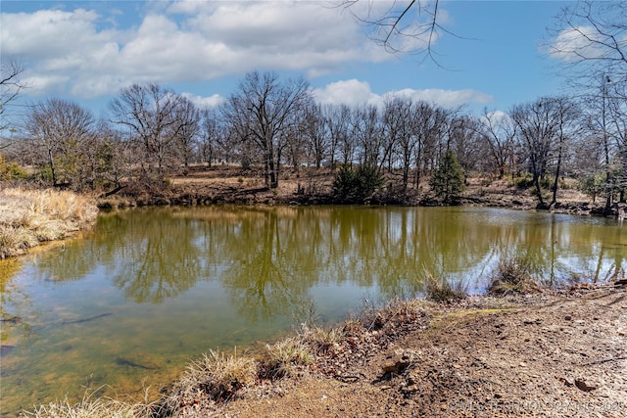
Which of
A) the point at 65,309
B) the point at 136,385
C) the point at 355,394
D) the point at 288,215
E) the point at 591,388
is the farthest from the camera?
the point at 288,215

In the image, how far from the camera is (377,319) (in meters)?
6.32

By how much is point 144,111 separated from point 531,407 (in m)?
38.9

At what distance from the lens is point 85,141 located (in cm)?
3556

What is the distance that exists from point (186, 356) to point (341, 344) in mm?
2507

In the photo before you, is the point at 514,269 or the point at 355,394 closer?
the point at 355,394

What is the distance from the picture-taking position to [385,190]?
36.7 metres

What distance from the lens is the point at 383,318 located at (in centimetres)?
623

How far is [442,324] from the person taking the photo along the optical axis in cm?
551

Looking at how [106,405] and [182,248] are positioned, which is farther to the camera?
[182,248]

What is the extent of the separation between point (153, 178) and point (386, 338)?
33.9 meters

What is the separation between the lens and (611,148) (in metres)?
7.84

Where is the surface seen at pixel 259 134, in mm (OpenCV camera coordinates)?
(-5619, -7694, 37969)

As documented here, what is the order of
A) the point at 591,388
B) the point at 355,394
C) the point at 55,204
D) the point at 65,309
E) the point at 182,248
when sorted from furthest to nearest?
the point at 55,204
the point at 182,248
the point at 65,309
the point at 355,394
the point at 591,388

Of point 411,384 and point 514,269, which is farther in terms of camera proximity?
point 514,269

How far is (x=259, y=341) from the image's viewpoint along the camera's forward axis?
6320 millimetres

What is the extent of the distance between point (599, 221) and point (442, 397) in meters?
25.4

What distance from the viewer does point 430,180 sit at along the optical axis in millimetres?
35844

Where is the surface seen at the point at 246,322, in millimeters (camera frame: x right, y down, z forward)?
(-1318, 2232, 7215)

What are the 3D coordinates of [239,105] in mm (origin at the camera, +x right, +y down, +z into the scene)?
(-7637, -10722, 37938)

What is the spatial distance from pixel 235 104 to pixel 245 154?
526 cm

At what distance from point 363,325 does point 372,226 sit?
48.1 feet

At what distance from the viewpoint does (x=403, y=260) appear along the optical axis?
40.0 feet
